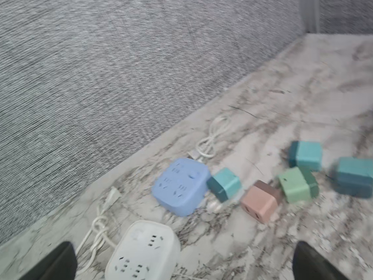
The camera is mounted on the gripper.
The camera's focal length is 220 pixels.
**remaining end effector advance to the white cube socket at (142, 261)?
a: 143 millimeters
b: 252 millimeters
c: 442 millimeters
d: 82 millimeters**
a

**which direction should the robot hand go, and how much, to face the white cube socket at (142, 261) straight on
a: right by 53 millimeters, then down by 217 millimeters
b: left by 53 millimeters, then down by 217 millimeters
c: right by 53 millimeters, then up by 217 millimeters
d: left by 53 millimeters, then up by 217 millimeters**
b

